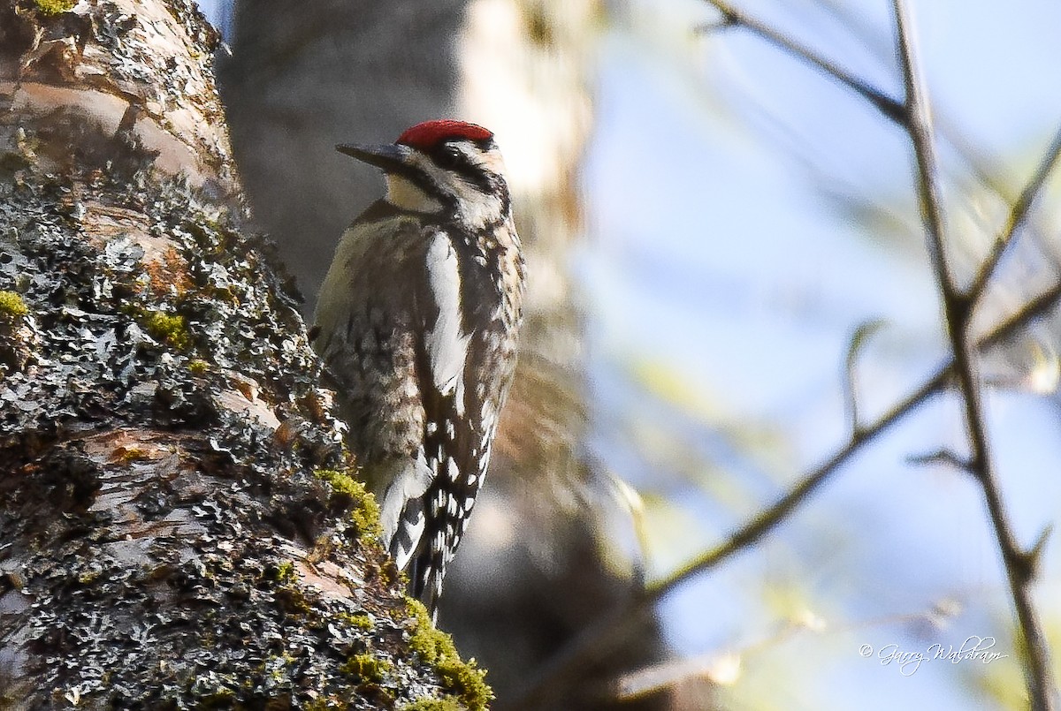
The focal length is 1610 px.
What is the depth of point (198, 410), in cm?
40.4
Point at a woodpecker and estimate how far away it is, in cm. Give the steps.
Location: (423, 336)
Edges: (431, 616), (436, 124)
Apparent span = √((436 - 431)² + (616 - 124)²) = 492 px
Physical span ≈ 18.5 cm
Distance = focal length × physical span / apparent span = 1610 × 18.5 / 492 = 60.5 cm
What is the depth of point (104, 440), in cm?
39.1
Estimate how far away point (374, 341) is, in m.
0.60
